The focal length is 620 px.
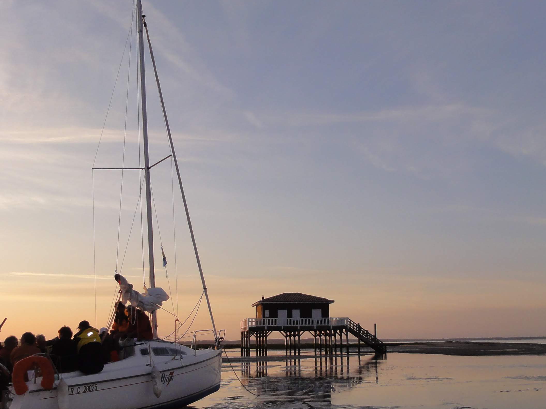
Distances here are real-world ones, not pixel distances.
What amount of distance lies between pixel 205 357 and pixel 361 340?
36514 millimetres

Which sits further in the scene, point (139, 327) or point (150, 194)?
point (150, 194)

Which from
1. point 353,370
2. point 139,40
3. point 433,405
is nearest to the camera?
point 433,405

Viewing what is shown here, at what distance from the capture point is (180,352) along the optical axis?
16.3 meters

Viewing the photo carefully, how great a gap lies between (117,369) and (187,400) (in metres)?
2.97

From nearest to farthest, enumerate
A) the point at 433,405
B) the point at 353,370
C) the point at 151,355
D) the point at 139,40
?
1. the point at 151,355
2. the point at 433,405
3. the point at 139,40
4. the point at 353,370

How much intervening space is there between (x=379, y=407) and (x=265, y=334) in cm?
3281

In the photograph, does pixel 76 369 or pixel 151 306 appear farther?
pixel 151 306

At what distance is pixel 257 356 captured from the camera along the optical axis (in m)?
52.2

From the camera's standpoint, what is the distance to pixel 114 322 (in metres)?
16.3

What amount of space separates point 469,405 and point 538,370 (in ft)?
54.1

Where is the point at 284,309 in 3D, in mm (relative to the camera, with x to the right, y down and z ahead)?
(928, 8840, 50899)

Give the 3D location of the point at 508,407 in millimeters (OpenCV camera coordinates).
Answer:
(6512, 5641, 16395)

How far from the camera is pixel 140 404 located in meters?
14.1

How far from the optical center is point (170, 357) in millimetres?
15311

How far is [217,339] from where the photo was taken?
19646 mm

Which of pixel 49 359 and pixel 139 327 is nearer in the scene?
pixel 49 359

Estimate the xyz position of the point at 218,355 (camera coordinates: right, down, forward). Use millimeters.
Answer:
(-1592, 4501, 17966)

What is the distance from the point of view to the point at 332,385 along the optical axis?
24593 mm

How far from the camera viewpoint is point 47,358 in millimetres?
12034

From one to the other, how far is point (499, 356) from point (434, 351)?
1424 centimetres

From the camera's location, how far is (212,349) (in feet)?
61.9

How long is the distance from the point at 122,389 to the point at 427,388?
13.1 meters
